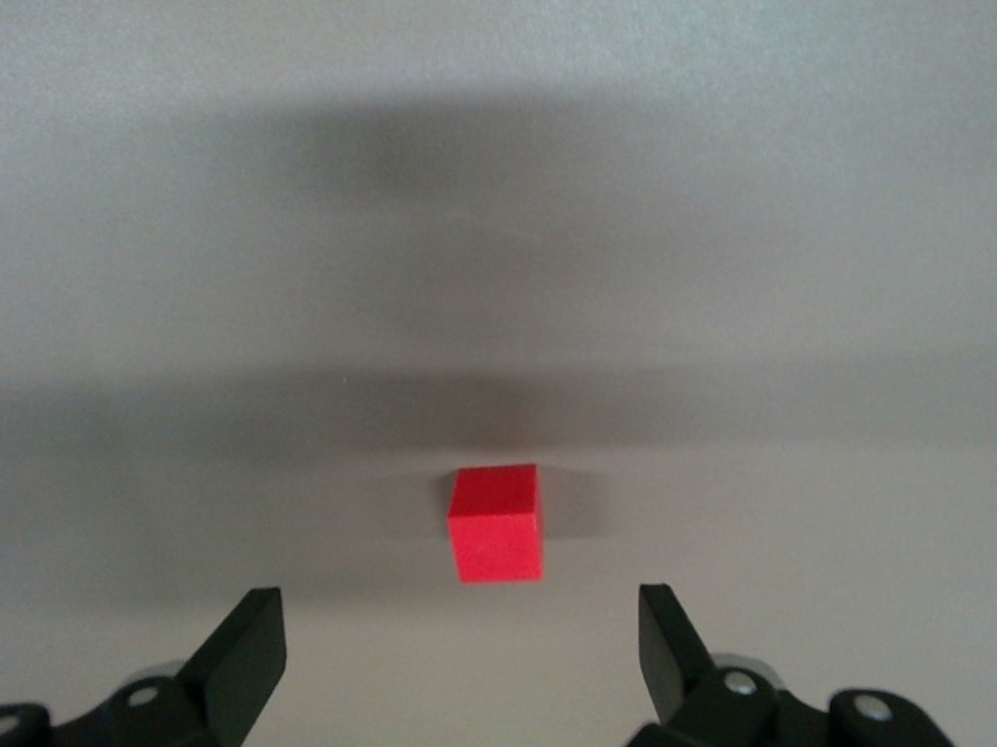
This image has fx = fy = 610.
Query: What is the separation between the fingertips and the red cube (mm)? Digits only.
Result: 77
